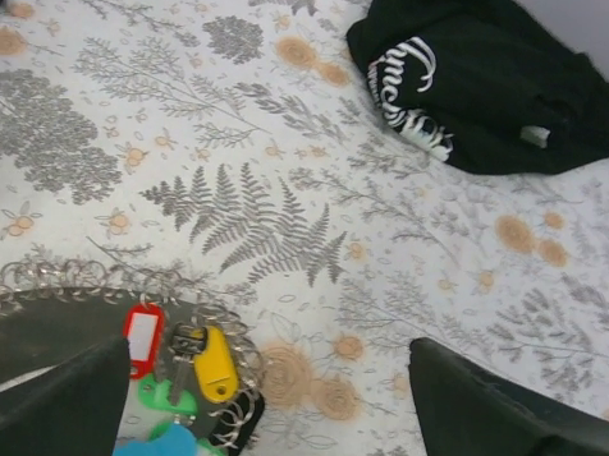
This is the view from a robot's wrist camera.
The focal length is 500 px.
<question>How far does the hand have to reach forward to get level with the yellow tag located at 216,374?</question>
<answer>7.2 cm</answer>
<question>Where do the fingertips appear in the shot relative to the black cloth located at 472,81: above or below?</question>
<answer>below</answer>
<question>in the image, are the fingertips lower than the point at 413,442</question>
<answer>no</answer>
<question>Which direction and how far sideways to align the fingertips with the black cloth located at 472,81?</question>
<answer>right: 17.3 cm</answer>
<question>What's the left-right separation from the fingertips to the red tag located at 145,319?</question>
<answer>left: 7.7 cm</answer>
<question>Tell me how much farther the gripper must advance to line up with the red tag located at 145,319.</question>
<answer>10.2 cm</answer>
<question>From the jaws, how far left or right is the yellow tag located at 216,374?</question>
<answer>left: 3.2 cm</answer>
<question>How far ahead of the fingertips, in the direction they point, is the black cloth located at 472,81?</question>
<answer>33.0 cm</answer>
